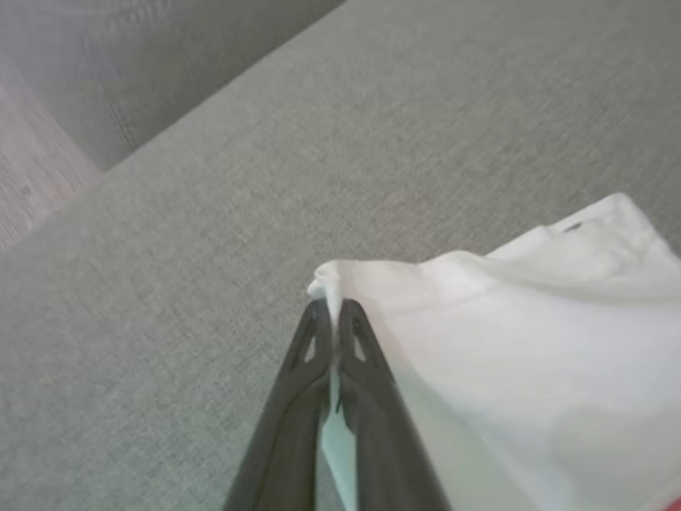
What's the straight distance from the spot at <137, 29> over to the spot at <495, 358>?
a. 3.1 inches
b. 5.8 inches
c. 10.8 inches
c
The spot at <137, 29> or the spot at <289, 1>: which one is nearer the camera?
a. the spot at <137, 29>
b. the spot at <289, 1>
a
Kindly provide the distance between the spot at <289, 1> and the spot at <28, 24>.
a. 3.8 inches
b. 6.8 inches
b
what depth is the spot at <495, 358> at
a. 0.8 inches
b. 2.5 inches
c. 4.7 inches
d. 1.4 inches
c
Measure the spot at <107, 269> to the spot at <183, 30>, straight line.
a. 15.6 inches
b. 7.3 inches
b
